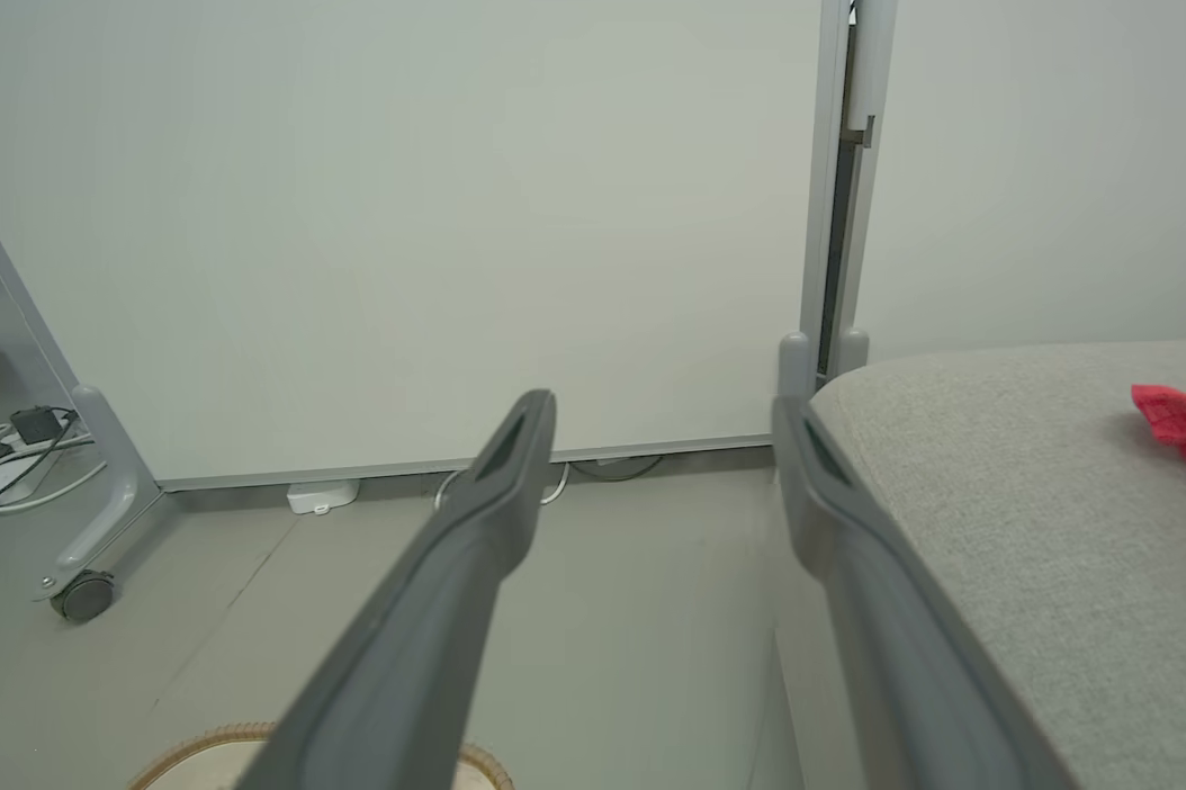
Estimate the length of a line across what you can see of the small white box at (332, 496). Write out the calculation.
True span ≈ 9.7 cm
Edges: (290, 501), (357, 494)
Apparent span = √((357 - 290)² + (501 - 494)²) = 67 px
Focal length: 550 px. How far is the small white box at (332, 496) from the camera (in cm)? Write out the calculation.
Distance from the camera = focal length · true span / apparent span = 550 · 9.7 / 67 = 79.6 cm
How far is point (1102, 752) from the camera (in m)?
0.182
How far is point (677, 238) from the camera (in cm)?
66.1
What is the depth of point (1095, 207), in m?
0.660
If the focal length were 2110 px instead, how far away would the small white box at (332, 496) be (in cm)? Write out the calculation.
Distance from the camera = focal length · true span / apparent span = 2110 · 9.7 / 67 = 305.5 cm
